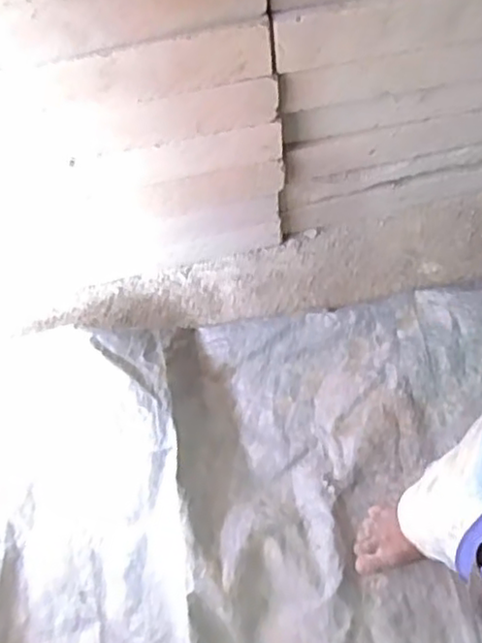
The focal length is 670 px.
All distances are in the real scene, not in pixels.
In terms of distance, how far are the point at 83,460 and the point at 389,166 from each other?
2.535 feet

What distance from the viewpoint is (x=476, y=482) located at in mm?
525

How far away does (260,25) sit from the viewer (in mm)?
859

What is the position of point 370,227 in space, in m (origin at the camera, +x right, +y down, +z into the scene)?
(0.281, -0.205, 1.421)

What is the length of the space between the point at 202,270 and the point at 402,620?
0.728 meters

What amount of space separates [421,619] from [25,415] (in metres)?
0.759

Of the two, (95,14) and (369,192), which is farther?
(369,192)

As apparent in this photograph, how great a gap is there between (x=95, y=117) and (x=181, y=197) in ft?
0.796

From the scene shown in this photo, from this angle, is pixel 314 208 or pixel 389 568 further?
pixel 314 208

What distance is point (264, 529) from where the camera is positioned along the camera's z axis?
1.188 m

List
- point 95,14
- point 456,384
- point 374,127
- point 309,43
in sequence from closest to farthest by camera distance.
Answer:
point 95,14, point 309,43, point 374,127, point 456,384

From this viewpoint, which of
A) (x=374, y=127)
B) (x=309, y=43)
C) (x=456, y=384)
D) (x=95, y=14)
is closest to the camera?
(x=95, y=14)

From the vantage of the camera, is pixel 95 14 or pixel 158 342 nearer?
pixel 95 14

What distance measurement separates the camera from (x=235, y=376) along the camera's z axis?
1.311 m

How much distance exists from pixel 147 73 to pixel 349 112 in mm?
352

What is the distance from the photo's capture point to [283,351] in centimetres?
130.0

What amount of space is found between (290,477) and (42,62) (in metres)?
0.790

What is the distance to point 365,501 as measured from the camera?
47.16 inches

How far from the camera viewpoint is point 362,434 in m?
1.211

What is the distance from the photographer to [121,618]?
1173mm

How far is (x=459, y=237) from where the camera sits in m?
1.392

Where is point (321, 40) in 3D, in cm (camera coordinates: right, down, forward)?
(11.3, -39.5, 90.0)

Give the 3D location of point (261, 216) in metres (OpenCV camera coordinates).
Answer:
(0.041, -0.206, 1.285)
